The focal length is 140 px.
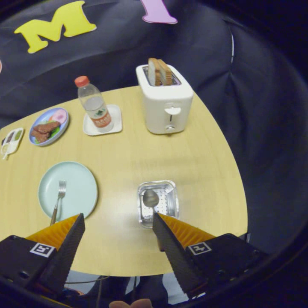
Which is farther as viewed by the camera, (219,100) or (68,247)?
(219,100)

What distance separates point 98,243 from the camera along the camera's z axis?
258 millimetres

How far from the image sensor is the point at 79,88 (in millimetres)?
256

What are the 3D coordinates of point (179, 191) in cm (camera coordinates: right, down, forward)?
(7.1, 11.0, 34.8)

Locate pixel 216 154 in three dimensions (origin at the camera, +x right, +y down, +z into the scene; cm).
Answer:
(20.4, 0.1, 40.7)

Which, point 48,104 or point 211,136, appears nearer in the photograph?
point 211,136

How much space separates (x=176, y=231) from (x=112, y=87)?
0.75 m

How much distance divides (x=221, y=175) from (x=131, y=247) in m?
0.33

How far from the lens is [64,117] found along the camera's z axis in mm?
456

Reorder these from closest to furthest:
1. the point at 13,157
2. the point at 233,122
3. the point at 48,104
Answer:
the point at 13,157, the point at 48,104, the point at 233,122

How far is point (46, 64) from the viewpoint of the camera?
347mm

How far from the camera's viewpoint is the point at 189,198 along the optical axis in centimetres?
33.7

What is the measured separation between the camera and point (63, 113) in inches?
18.20

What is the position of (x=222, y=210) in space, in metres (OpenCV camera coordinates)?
(0.206, 0.174, 0.321)

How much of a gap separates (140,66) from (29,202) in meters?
0.65

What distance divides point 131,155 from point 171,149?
122 millimetres

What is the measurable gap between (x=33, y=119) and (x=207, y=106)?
111.2 cm

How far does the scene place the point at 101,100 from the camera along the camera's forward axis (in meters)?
0.32

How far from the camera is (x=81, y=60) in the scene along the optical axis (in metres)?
0.42

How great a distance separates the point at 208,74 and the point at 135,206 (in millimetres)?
853

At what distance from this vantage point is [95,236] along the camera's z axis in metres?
0.27

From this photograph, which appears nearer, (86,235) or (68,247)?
(68,247)

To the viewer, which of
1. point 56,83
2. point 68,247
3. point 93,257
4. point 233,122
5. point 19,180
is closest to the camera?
point 68,247
